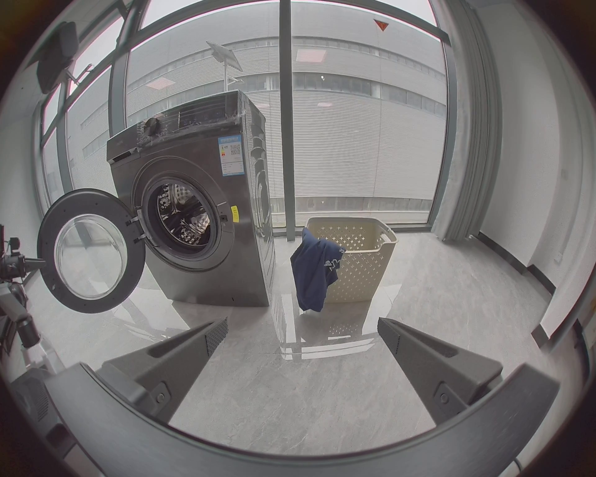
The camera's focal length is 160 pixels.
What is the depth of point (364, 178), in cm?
121.1
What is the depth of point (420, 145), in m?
1.066
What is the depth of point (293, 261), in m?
0.634
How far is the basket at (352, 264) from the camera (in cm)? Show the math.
True size ≈ 41.4 cm
Endpoints: (352, 217), (352, 301)
Size in pixels = 301 − 217 = 84 px
Depth = focal length × true size ÷ size in pixels = 160 × 41.4 ÷ 84 = 78.9 cm
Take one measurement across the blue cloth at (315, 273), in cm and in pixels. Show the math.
True size ≈ 18.8 cm
Endpoints: (291, 262), (334, 281)
Size in pixels = √((334 − 291)² + (281 − 262)²) = 47 px
